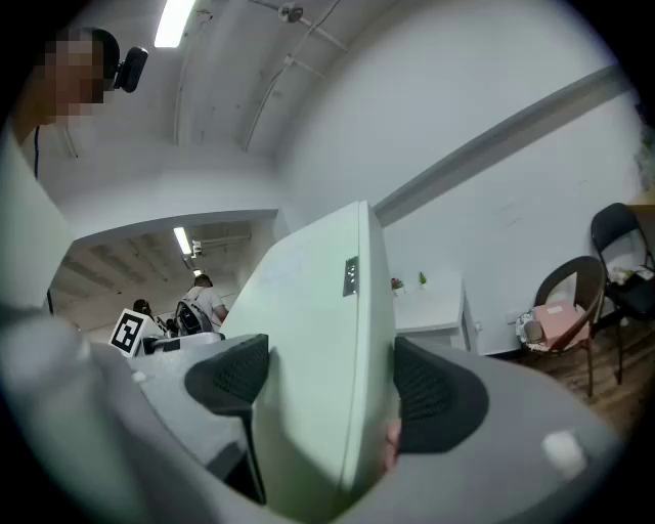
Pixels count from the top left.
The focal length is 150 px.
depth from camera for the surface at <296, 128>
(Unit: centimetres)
The camera is 167.3 centimetres from the surface at <296, 128>.

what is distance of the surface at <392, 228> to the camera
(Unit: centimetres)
About 127.3 centimetres from the camera.

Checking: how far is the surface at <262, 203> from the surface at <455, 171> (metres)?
About 1.999 metres, straight-line.

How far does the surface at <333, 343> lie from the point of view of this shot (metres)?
I'd say 0.079 metres.

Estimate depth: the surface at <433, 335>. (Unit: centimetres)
About 62.8 centimetres from the camera.

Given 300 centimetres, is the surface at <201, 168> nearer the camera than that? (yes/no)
yes

